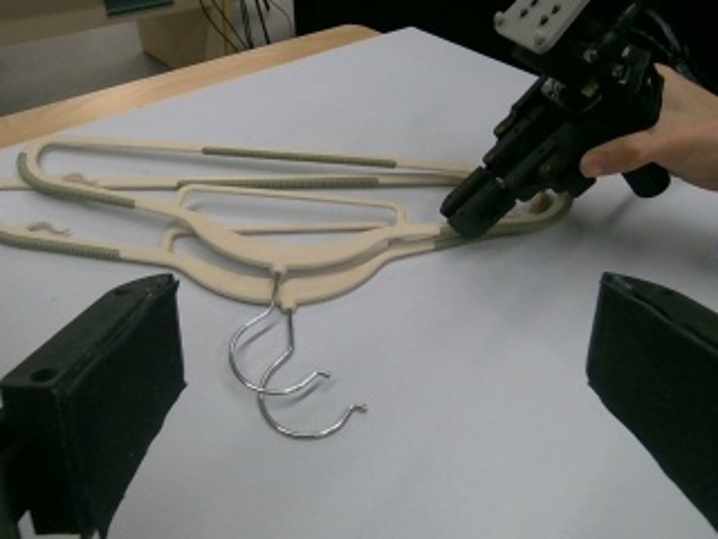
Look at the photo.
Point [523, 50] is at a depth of 27.4 cm.
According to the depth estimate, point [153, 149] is 38.2 cm from the camera.
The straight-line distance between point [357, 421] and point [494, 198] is 16.5 cm.
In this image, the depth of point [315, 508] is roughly 20.5 cm.
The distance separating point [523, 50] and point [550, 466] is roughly 21.8 cm.
